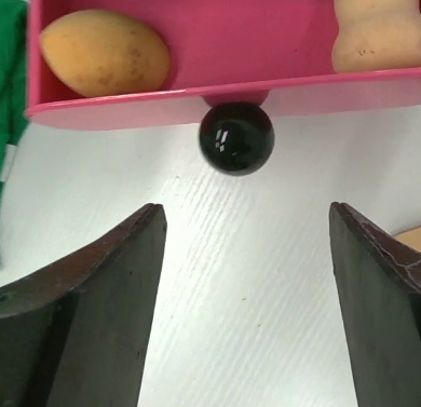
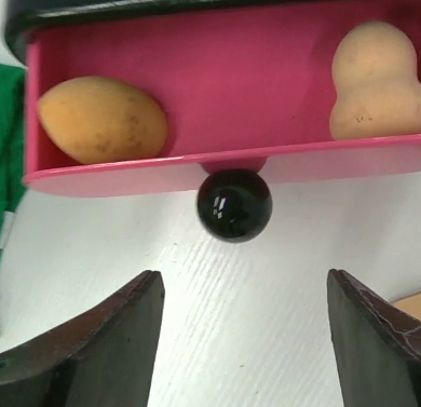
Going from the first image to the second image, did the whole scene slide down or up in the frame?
Down

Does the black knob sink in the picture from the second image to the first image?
No

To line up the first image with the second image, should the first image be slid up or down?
Down

